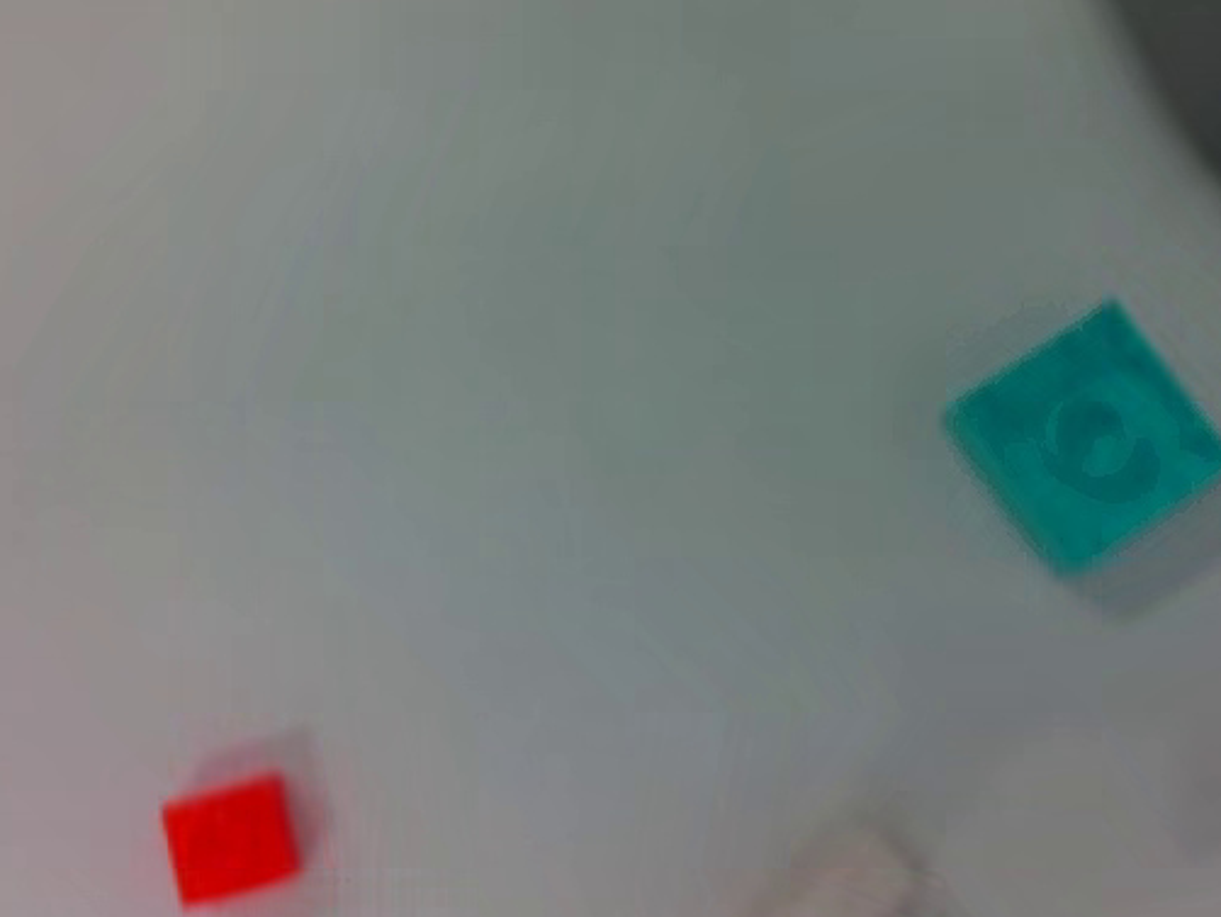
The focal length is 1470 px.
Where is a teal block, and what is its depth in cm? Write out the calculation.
Pixel: (1086, 436)
Opposite edges: (1002, 505), (1173, 377)
Apparent size = sqrt((1173 - 1002)**2 + (505 - 377)**2) = 214 px
Real size ~ 3.3 cm
Distance from the camera = focal length * real size / apparent size = 1470 * 3.3 / 214 = 22.7 cm
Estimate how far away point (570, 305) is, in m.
0.237
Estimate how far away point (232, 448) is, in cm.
23.0
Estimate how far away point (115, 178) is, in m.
0.238
